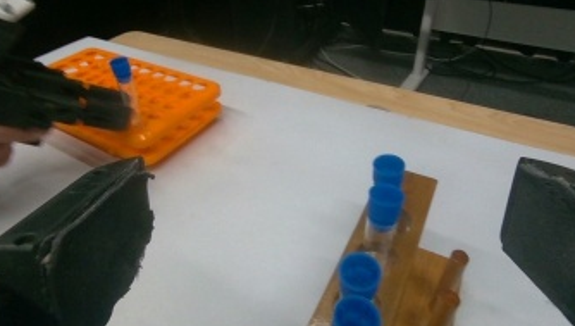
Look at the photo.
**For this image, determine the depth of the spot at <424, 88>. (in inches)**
67.4 inches.

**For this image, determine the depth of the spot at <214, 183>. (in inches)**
14.6 inches.

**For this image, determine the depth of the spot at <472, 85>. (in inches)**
68.0 inches.

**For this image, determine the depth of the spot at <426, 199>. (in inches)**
9.0 inches.

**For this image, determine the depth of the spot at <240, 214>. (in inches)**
13.3 inches.

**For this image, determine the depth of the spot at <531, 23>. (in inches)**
56.6 inches.

